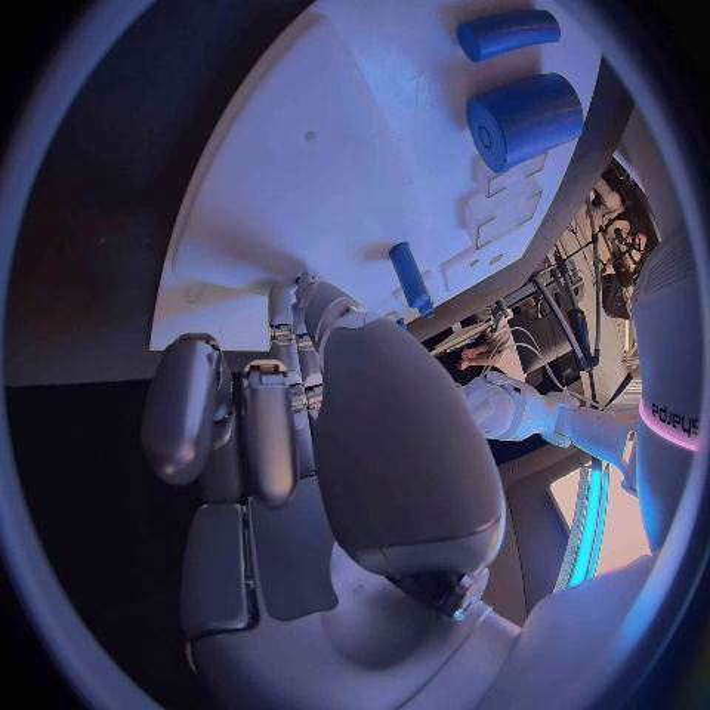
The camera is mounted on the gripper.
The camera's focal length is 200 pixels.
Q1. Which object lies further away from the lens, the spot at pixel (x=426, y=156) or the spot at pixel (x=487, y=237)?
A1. the spot at pixel (x=487, y=237)

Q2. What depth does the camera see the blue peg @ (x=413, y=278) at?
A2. approximately 12.8 cm

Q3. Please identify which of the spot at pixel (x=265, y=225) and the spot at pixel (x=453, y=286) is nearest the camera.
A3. the spot at pixel (x=265, y=225)

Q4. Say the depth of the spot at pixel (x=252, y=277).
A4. approximately 12.0 cm

